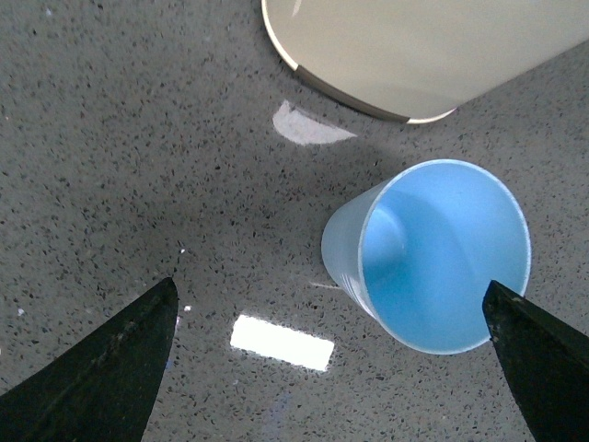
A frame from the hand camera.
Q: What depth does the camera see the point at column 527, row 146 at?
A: Relative to the camera, the point at column 527, row 146 sits at a depth of 0.26 meters.
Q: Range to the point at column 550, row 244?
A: The point at column 550, row 244 is at a depth of 0.26 meters.
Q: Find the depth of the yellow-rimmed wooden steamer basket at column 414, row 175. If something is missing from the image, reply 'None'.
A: None
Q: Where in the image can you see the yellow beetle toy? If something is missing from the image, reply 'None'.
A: None
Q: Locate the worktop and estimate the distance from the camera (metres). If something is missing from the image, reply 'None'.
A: column 110, row 110, 0.20 meters
